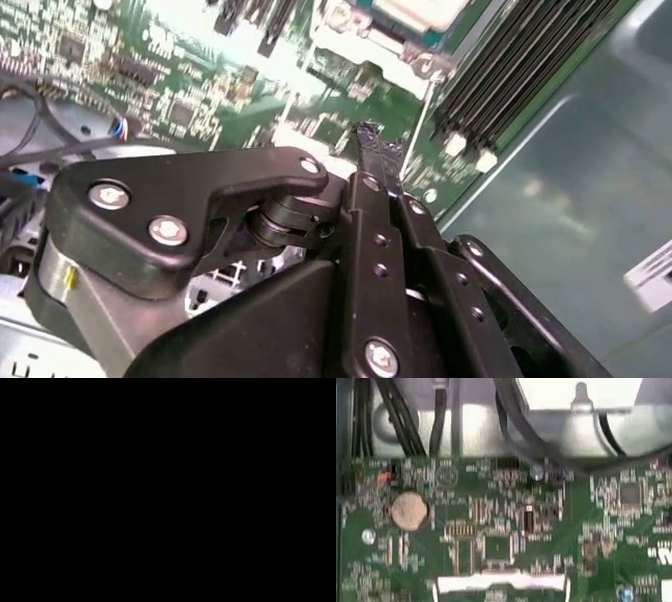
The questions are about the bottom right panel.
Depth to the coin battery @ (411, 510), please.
22.6 cm
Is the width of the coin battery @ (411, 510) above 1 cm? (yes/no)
Yes
